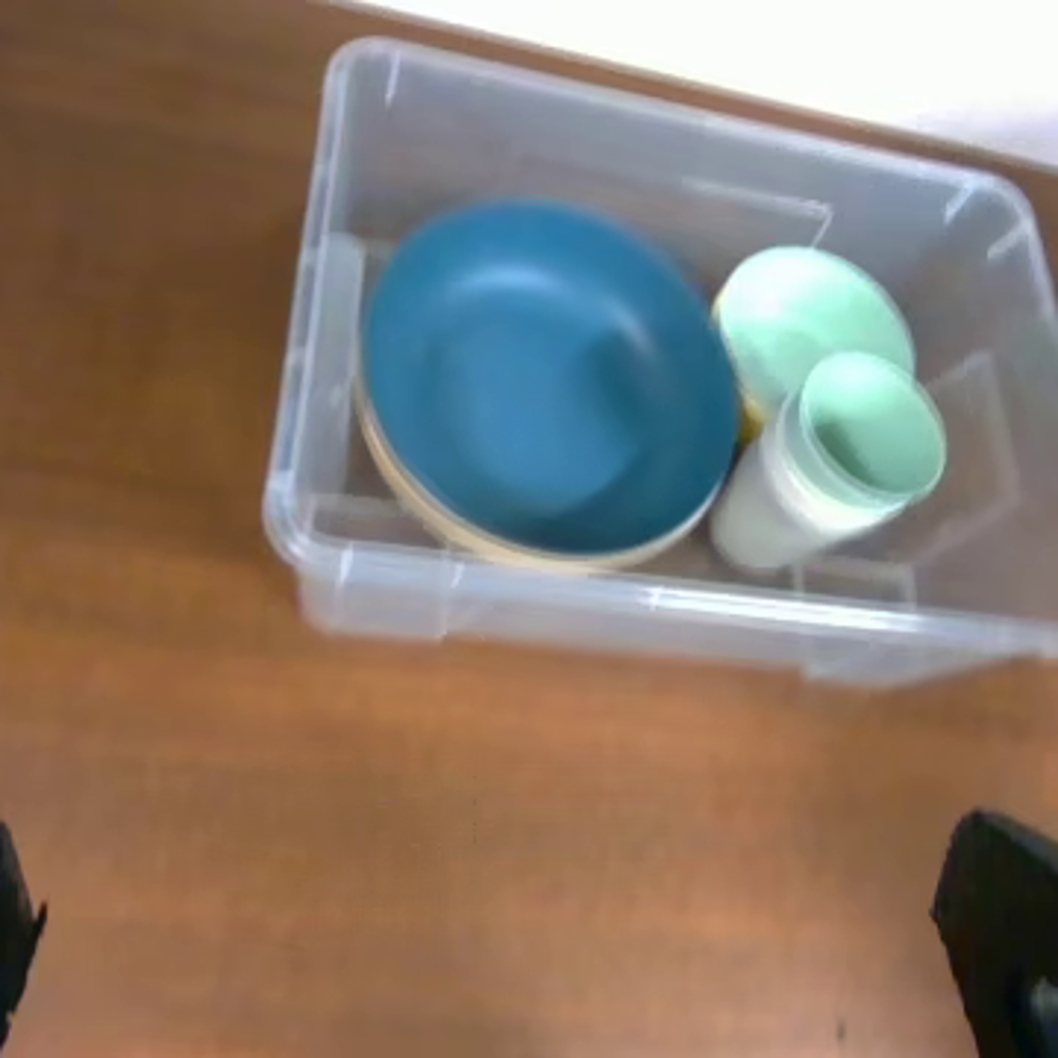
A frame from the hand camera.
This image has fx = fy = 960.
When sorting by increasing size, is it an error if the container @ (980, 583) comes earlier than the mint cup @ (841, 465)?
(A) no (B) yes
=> (B) yes
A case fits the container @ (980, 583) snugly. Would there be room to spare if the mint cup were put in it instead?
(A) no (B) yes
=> (B) yes
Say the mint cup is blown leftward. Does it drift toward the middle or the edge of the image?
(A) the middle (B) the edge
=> (A) the middle
